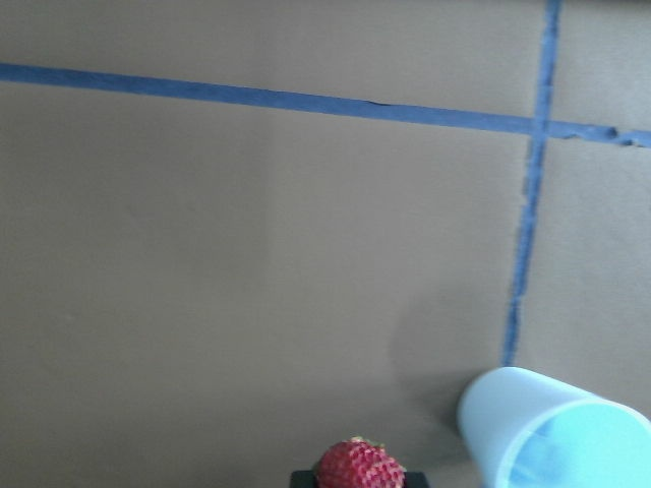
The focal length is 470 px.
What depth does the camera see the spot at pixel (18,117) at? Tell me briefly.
The spot at pixel (18,117) appears at a camera distance of 262 mm.
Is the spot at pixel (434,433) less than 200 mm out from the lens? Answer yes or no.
no
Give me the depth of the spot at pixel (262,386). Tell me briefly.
The estimated depth of the spot at pixel (262,386) from the camera is 279 mm.
